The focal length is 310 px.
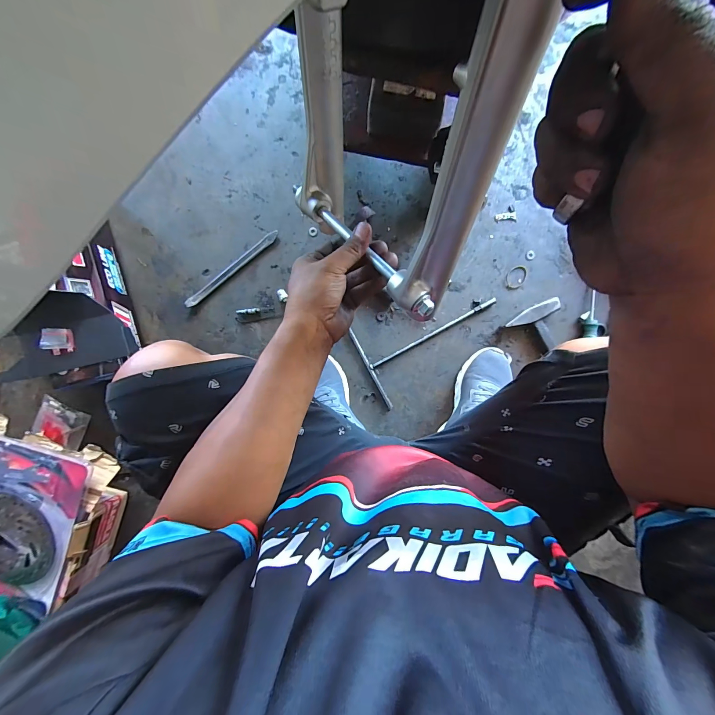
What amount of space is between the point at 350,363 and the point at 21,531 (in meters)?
0.692

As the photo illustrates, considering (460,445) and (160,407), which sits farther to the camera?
(460,445)

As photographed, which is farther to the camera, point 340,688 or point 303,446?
point 303,446

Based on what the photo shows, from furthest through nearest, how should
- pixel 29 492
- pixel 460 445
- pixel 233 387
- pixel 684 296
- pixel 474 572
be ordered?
pixel 29 492, pixel 460 445, pixel 233 387, pixel 474 572, pixel 684 296

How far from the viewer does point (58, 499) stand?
598mm

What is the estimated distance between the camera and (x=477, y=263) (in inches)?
26.59

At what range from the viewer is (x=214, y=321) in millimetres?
689

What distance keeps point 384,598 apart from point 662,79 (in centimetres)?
24.4

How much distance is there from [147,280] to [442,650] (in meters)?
0.794

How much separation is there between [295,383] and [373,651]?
199 millimetres

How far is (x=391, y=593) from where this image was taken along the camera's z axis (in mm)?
174

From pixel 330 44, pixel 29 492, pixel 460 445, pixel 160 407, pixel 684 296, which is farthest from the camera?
pixel 29 492

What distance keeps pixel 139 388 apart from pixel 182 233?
1.717 feet

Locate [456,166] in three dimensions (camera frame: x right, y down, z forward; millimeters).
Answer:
(63, -121, 198)

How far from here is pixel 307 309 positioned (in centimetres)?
29.5

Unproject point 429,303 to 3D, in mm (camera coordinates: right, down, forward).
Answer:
(67, -51, 294)

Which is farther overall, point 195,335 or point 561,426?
point 195,335

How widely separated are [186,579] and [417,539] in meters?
0.147

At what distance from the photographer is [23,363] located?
590 mm

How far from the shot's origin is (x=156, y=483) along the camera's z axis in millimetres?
308

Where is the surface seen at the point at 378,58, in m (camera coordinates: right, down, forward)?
(0.029, -0.416, 0.437)

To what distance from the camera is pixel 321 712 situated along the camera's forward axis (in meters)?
0.128

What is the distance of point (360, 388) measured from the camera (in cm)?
68.4
